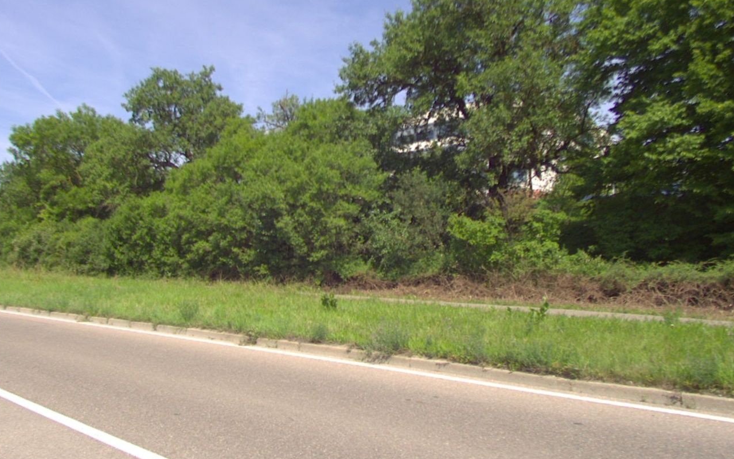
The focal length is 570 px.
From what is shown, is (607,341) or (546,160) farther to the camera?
(546,160)

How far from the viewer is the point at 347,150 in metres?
17.7

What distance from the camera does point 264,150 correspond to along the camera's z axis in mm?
21770

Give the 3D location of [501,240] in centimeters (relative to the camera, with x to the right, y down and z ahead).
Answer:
(351, 29, 1552)

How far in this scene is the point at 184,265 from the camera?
21841 mm

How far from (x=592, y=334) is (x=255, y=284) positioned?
1313cm

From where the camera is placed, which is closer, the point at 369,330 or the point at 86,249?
the point at 369,330

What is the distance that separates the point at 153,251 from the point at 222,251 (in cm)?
516

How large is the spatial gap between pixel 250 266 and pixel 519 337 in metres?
13.5

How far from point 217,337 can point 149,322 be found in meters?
2.42

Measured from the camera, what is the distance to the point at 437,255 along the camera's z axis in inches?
651

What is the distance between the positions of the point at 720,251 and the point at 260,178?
13.5 meters

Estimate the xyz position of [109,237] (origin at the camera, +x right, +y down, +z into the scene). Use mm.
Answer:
(-12187, 373, 26081)

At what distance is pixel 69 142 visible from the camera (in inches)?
1629

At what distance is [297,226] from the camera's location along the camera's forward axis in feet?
59.1

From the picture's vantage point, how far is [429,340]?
7848 millimetres

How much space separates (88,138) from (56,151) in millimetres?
2276

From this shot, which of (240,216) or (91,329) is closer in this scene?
(91,329)

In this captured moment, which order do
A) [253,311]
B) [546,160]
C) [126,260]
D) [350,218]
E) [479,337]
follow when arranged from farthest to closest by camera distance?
[126,260]
[546,160]
[350,218]
[253,311]
[479,337]

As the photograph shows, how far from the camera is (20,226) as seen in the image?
127ft

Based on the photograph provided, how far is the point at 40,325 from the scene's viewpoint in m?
12.4

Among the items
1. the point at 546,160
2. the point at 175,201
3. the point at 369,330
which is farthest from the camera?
the point at 175,201

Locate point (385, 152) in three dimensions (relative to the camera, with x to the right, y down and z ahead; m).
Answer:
(0.60, -2.63, 20.36)
